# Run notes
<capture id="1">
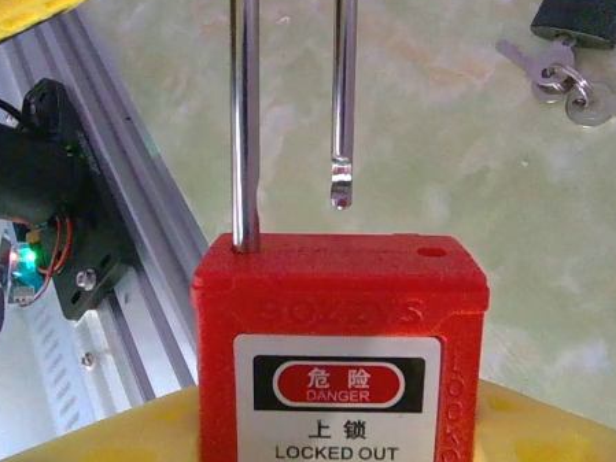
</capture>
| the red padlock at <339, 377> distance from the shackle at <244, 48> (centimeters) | 4.6 |
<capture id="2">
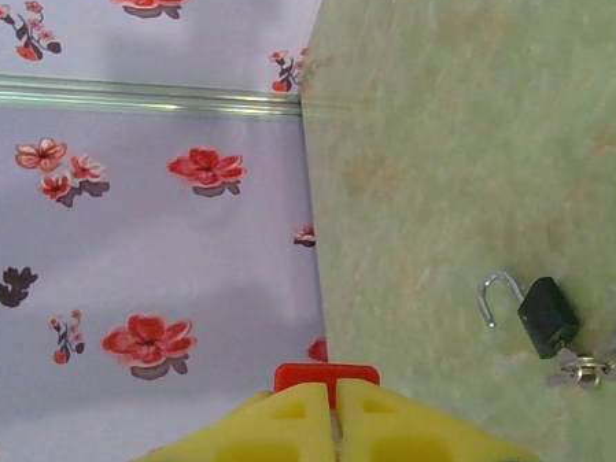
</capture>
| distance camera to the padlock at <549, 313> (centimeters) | 25.6 |
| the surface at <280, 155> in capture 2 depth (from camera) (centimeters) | 88.0 |
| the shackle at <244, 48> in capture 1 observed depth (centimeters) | 7.2 |
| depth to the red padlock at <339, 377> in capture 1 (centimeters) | 7.1 |
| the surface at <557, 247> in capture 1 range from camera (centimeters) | 19.3 |
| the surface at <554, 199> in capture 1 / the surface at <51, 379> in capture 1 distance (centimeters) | 33.5 |
